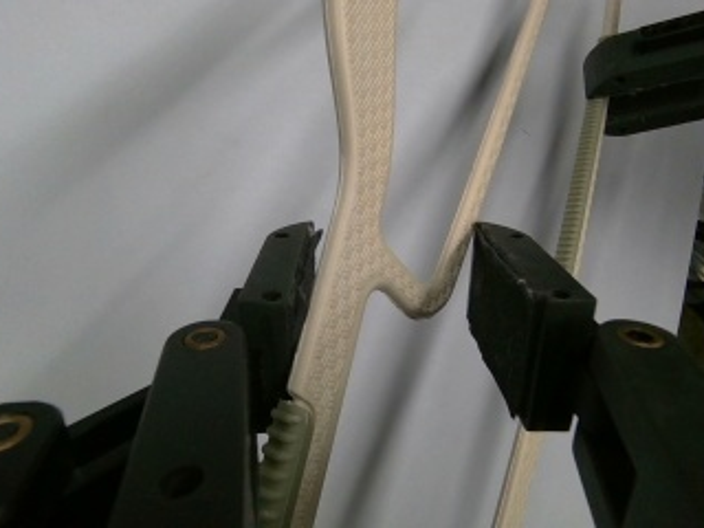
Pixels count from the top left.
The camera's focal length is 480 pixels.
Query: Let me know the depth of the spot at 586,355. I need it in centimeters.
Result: 7.8
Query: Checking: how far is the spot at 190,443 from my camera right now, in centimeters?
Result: 5.4
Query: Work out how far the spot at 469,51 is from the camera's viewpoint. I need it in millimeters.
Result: 250
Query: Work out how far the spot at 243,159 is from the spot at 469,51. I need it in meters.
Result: 0.145
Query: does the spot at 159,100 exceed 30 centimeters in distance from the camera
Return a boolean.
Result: False
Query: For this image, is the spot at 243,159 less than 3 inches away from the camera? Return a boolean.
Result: False
